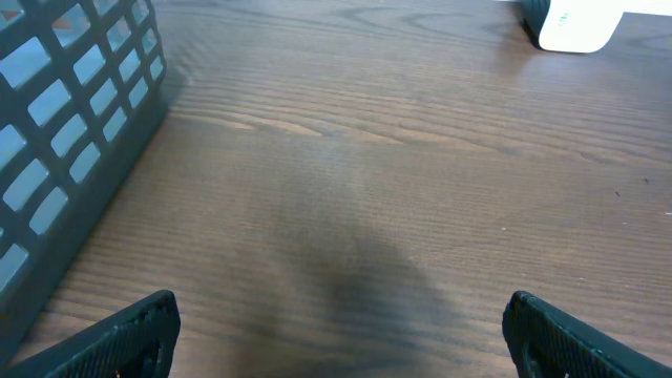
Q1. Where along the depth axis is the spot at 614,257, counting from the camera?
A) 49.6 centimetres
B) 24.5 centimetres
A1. B)

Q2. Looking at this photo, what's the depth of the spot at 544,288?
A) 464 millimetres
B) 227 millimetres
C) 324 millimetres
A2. B)

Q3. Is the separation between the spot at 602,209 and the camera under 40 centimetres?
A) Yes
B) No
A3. A)

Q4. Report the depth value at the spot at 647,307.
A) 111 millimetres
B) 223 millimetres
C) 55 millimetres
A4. B)

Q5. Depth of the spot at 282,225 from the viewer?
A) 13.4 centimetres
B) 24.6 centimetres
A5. B)

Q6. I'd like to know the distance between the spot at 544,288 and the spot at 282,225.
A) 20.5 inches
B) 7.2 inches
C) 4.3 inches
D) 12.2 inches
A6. B)

